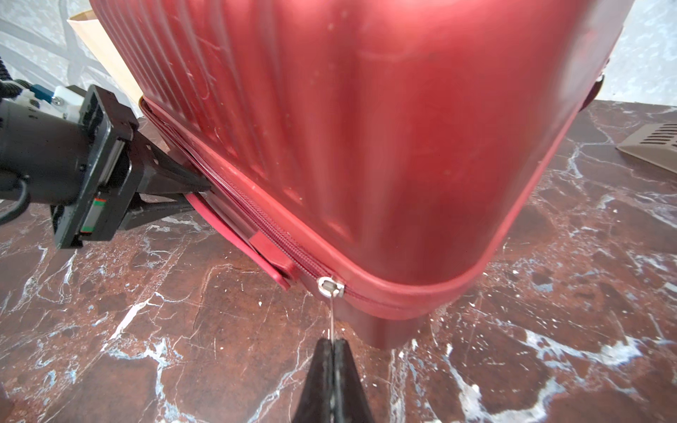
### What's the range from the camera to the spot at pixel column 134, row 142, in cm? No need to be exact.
19 centimetres

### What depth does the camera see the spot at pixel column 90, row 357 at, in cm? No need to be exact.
23 centimetres

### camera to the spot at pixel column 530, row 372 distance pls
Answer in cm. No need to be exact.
19 centimetres

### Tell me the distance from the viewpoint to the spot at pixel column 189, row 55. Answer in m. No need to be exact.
0.10 metres

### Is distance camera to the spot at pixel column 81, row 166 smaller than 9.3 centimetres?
nope

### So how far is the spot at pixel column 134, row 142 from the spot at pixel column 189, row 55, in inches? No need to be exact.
5 inches

